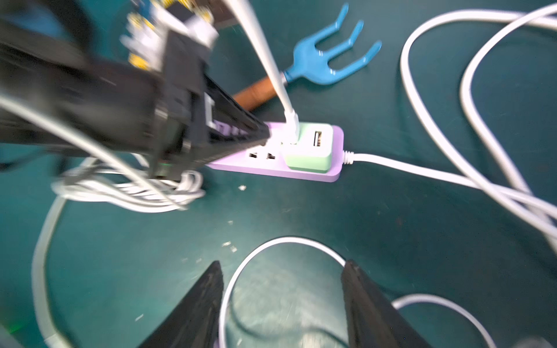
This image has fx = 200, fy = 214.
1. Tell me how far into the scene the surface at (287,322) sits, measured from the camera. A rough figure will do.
19 cm
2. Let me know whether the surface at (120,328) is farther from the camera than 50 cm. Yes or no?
no
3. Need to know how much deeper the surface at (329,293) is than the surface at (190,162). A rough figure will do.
4 cm
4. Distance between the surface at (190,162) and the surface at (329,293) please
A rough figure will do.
17 cm
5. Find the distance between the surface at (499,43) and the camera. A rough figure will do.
22 cm
